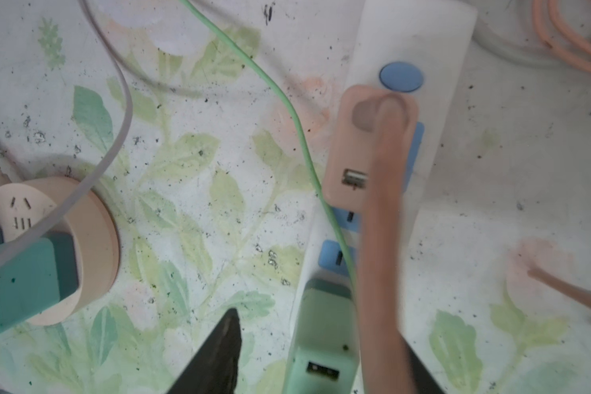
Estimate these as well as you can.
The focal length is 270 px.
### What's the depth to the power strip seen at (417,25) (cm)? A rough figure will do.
The camera is 12 cm from the power strip seen at (417,25).

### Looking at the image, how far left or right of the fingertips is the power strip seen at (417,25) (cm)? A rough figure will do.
5 cm right, approximately.

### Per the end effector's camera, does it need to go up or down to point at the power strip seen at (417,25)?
Go up.

